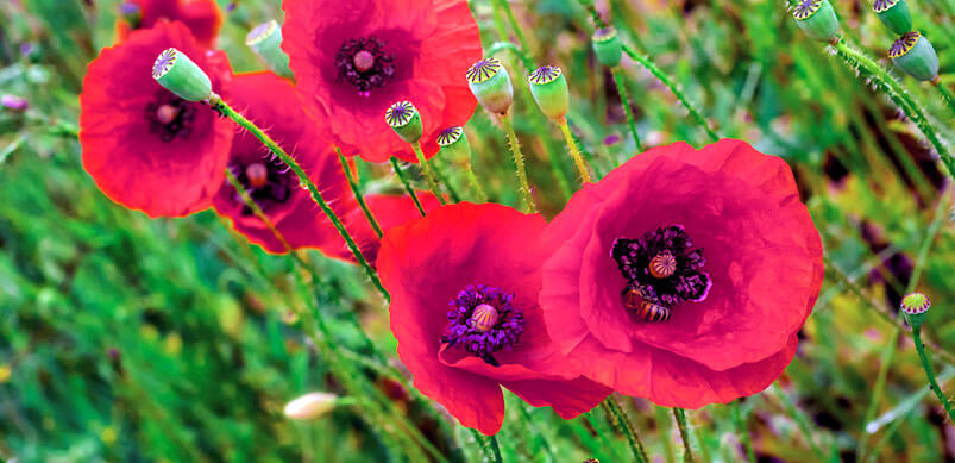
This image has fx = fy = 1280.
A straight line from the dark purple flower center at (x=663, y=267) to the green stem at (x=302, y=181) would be 9.5 centimetres long.
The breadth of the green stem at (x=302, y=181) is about 0.2 centimetres.
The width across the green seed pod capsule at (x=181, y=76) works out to 0.9 centimetres.
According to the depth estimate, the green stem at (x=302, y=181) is 32.2 centimetres from the camera.
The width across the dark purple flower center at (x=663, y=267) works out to 2.8 centimetres.
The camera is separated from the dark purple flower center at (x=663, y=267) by 33.3 centimetres.
